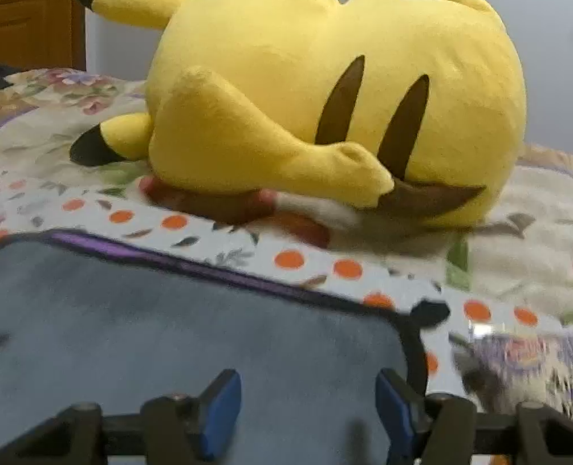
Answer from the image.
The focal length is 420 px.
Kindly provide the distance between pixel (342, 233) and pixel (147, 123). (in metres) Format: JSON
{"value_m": 0.275}
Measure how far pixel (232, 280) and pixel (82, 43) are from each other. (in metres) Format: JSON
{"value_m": 1.799}
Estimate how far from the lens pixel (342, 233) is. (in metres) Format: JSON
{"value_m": 0.391}
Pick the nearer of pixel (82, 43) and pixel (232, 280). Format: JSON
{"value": "pixel (232, 280)"}
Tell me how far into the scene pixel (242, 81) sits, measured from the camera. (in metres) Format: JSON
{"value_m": 0.351}
